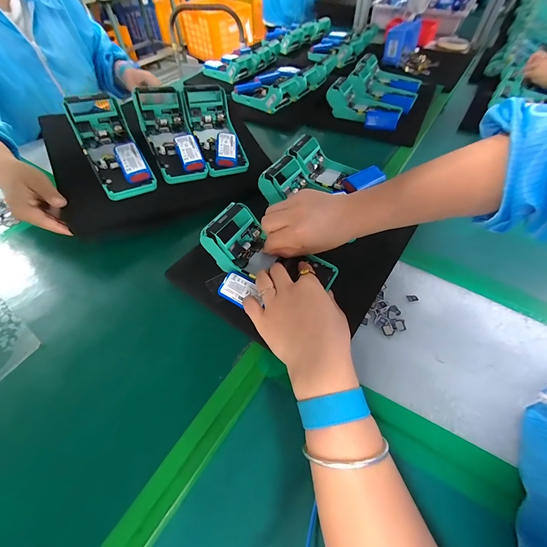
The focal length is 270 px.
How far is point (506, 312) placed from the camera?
35.3 cm

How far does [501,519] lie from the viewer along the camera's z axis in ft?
0.790

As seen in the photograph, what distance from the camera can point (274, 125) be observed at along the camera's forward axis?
0.656 meters

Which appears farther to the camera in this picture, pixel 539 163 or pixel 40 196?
pixel 40 196

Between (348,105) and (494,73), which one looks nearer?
(348,105)

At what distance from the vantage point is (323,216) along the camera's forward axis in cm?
31.2

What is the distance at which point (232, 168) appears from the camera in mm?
467

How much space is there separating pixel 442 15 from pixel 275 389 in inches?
61.76

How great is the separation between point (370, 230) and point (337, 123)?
0.450 m

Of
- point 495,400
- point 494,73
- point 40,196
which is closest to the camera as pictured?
point 495,400

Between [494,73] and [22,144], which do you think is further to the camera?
[494,73]

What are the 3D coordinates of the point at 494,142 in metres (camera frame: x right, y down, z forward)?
(0.220, -0.132, 0.272)

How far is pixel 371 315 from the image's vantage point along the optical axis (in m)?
0.352

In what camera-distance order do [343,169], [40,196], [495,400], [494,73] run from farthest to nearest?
[494,73]
[343,169]
[40,196]
[495,400]

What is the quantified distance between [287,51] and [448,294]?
3.686ft

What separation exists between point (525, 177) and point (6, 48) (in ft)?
2.956

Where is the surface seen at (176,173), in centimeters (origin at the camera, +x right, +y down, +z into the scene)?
(-15.7, -16.2, 43.2)

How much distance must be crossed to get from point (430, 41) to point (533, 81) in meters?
0.566

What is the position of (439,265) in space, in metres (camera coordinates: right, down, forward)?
(0.246, -0.013, 0.409)

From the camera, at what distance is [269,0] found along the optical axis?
136.0 centimetres

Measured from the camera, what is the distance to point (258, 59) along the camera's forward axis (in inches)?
32.92

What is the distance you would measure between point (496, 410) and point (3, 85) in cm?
95.8

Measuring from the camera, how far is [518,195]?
0.819 ft
